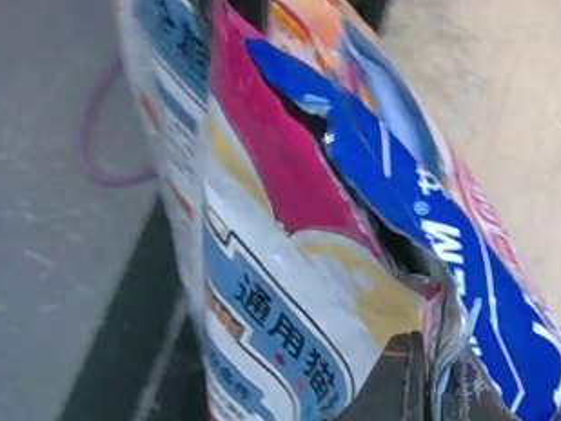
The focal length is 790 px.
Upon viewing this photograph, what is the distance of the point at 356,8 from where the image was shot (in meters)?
0.561

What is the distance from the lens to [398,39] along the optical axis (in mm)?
573

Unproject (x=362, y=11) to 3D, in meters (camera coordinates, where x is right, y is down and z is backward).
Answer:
(0.060, -0.141, -0.570)

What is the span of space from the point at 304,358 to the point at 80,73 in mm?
476

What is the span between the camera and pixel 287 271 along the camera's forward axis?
176mm

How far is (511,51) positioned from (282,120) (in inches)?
16.84

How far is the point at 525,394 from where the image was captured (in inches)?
5.98

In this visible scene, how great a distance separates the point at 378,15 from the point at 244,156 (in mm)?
431

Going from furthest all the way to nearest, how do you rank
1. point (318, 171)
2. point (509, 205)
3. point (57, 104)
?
point (57, 104), point (509, 205), point (318, 171)

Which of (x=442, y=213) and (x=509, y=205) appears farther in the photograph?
(x=509, y=205)

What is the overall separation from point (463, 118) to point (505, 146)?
1.40 inches

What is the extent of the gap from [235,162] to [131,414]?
0.329 metres

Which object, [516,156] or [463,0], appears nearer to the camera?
[516,156]

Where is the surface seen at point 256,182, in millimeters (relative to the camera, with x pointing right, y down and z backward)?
(-4, -6, -174)

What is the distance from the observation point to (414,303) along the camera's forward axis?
0.145 m

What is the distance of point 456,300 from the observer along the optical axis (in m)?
0.137

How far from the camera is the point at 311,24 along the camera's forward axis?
21.4 cm

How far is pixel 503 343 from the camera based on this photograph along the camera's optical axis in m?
0.154

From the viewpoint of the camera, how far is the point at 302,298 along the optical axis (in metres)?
0.175

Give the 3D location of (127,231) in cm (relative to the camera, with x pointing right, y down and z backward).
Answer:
(-9.4, 1.4, -53.6)

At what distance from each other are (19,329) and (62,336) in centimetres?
2.9

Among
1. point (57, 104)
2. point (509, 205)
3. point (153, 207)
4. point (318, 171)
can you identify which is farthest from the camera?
point (57, 104)

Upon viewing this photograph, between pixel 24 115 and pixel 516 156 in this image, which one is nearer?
pixel 516 156
